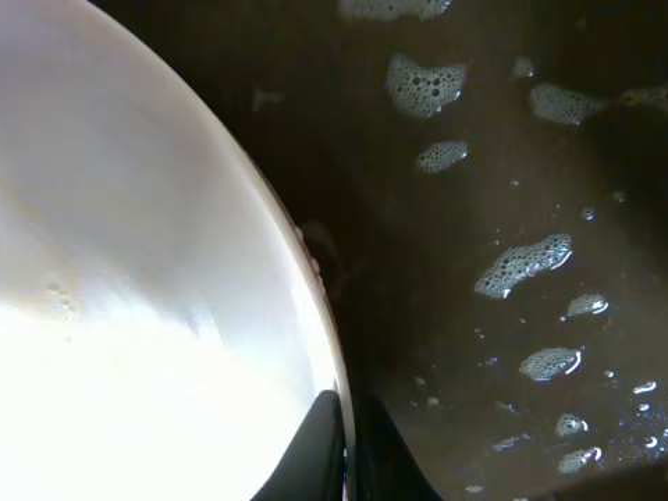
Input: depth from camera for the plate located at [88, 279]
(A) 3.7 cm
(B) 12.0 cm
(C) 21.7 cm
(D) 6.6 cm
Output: (B) 12.0 cm
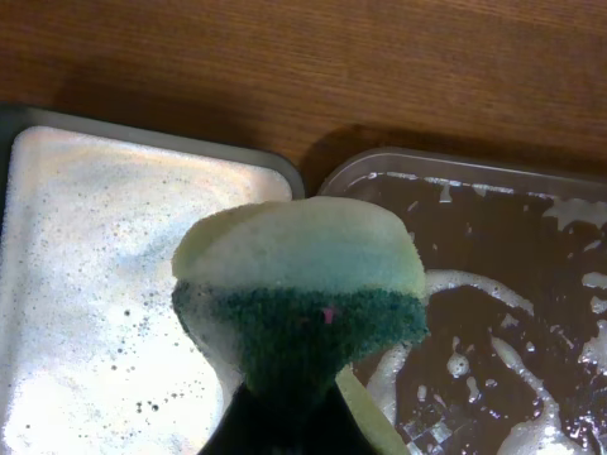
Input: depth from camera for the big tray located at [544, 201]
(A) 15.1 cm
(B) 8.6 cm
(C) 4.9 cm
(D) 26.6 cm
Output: (D) 26.6 cm
